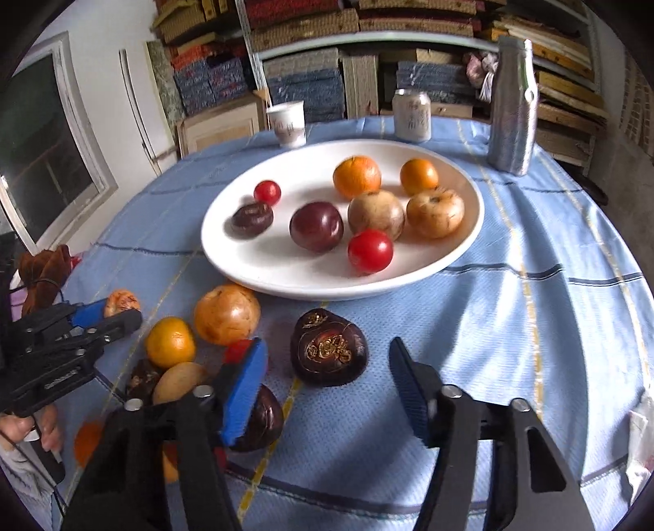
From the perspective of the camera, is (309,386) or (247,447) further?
(309,386)

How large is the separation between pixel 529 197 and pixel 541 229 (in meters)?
0.081

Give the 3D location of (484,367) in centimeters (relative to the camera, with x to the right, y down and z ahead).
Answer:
(9.1, 5.2, 12.0)

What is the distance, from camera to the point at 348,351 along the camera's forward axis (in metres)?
0.128

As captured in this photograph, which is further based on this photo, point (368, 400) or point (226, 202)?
point (226, 202)

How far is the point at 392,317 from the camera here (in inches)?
6.29

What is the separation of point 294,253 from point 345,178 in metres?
0.087

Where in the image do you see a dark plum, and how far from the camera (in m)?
(317, 227), 0.175 m

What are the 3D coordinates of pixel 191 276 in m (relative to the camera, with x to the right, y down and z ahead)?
(-0.132, -0.002, 0.218)

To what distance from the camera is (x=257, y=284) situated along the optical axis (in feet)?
0.470

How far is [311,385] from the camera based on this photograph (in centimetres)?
13.7

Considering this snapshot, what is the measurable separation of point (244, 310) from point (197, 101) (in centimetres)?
171.7

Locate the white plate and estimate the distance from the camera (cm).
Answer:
(462, 241), 14.7 cm

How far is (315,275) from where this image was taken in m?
0.183

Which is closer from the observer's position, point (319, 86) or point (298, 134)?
point (298, 134)

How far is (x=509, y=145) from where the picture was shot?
24.7 centimetres

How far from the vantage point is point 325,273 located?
0.600 ft

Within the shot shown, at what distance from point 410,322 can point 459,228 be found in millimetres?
81

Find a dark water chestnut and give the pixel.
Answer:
[329, 347]

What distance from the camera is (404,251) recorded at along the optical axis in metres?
0.185
